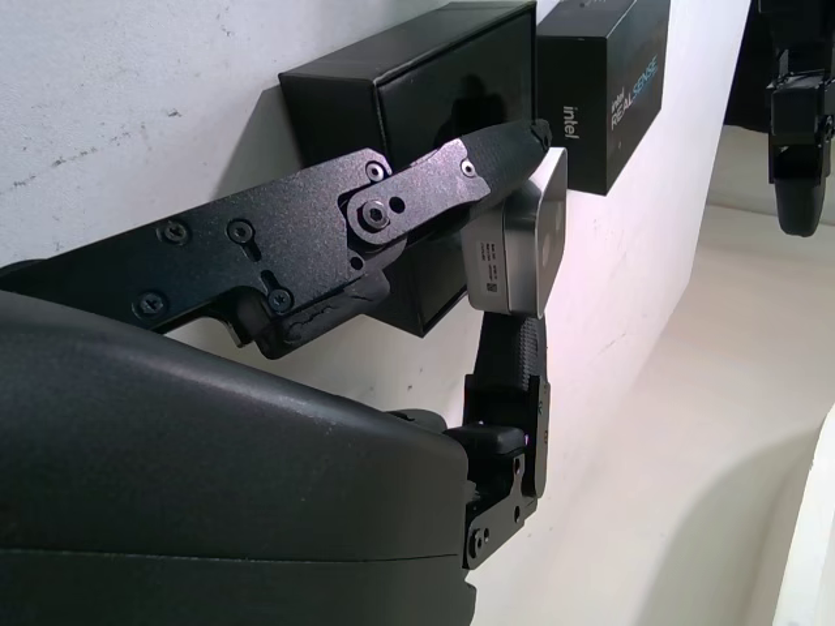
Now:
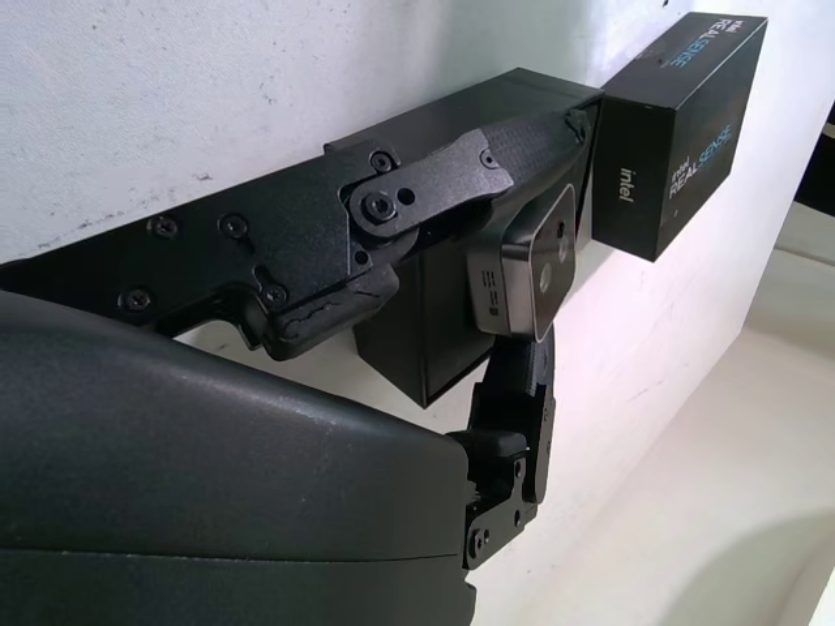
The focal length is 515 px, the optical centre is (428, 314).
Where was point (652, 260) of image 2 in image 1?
[604, 194]
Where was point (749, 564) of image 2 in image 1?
[731, 498]
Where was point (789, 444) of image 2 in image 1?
[750, 381]
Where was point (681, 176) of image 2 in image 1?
[619, 107]
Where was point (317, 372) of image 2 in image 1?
hidden
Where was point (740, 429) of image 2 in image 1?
[704, 375]
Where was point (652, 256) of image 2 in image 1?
[604, 190]
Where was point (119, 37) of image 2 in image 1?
out of view
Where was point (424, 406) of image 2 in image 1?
[421, 335]
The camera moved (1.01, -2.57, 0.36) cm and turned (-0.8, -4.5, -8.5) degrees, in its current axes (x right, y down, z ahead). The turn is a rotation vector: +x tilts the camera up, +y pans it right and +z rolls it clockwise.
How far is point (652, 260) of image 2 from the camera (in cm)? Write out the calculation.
Match in image 1: (604, 194)
Lens distortion: small
With the camera's turn undone = (604, 194) rotated by (0.8, 4.5, 8.5) degrees = (668, 214)
Shift in y = 214 - 260 = -46 px
Pixels from centre = 214 - 314 = -100 px
Depth = (focal length · move down - pixels from centre · move ahead) / shift = (515 · (-2.57) - (-100) · 0.36) / (-46) = (-1323.55 - (-36)) / (-46) = -1287.55 / (-46) = 28.0 cm
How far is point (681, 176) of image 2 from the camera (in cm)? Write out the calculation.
Match in image 1: (619, 107)
Lens distortion: small
With the camera's turn undone = (619, 107) rotated by (0.8, 4.5, 8.5) degrees = (698, 126)
Shift in y = 126 - 176 = -50 px
Pixels from centre = 126 - 314 = -188 px
Depth = (focal length · move down - pixels from centre · move ahead) / shift = (515 · (-2.57) - (-188) · 0.36) / (-50) = (-1323.55 - (-67.68)) / (-50) = -1255.87 / (-50) = 25.1 cm
